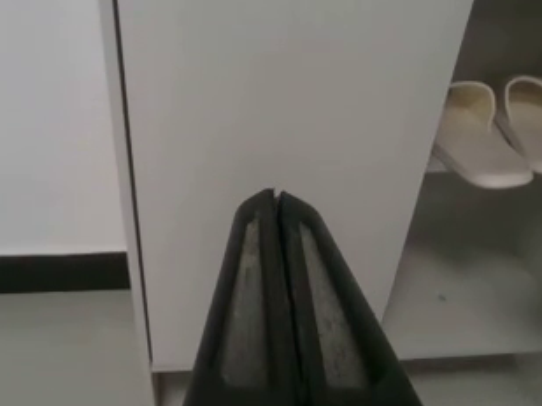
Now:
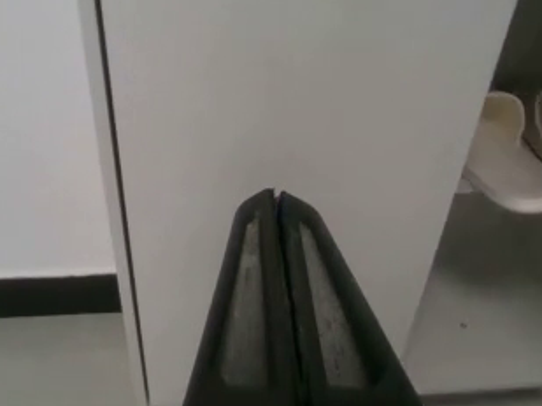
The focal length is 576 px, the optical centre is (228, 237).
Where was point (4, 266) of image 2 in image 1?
[15, 244]
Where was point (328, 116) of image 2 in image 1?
[312, 98]
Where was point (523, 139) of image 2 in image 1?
[494, 124]
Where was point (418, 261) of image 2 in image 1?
[394, 230]
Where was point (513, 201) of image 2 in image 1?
[480, 177]
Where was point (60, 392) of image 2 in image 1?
[67, 361]
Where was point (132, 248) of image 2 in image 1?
[139, 215]
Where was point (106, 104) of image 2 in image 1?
[119, 85]
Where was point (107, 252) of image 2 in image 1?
[112, 231]
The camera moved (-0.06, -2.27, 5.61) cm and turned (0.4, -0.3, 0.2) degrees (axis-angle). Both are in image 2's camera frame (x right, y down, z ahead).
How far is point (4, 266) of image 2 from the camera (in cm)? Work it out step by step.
Match in image 1: (15, 244)
Lens distortion: small
With the camera's turn undone = (15, 244) rotated by (-0.4, 0.3, -0.2) degrees = (18, 249)
Shift in y = 249 − 266 = -17 px
Pixels from centre = 249 − 237 = 12 px
Depth = (focal length × move down − pixels from centre × move ahead) ÷ shift = (576 × (-2.27) − 12 × 5.61) ÷ (-17) = (-1307.52 − 67.32) ÷ (-17) = -1374.84 ÷ (-17) = 80.9 cm
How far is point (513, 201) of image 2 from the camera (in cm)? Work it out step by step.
Match in image 1: (480, 177)
Lens distortion: small
With the camera's turn undone = (480, 177) rotated by (-0.4, 0.3, -0.2) degrees = (483, 180)
Shift in x = 483 − 513 = -30 px
Pixels from centre = 483 − 228 = 255 px
Depth = (focal length × move right − pixels from centre × move ahead) ÷ shift = (576 × (-0.06) − 255 × 5.61) ÷ (-30) = (-34.56 − 1430.55) ÷ (-30) = -1465.11 ÷ (-30) = 48.8 cm
